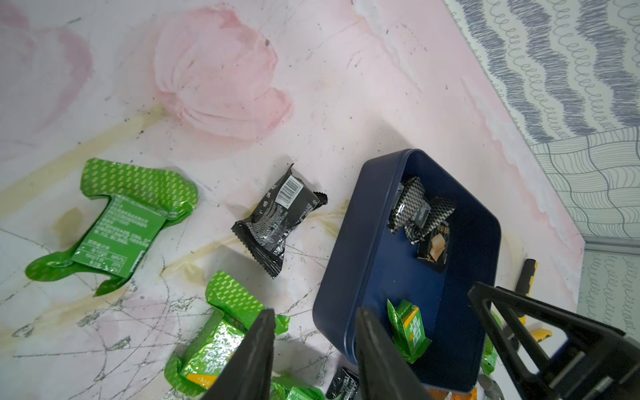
Question: A vertical line sweeps across the photo from right to left. Which does it reach last, the black packet near column 290, row 200 or the green cookie packet near column 192, row 375?
Answer: the green cookie packet

Question: Hit the green cookie packet near column 192, row 375 sideways toward the nearest side edge of the frame. Which way is that, left or right?
Answer: left

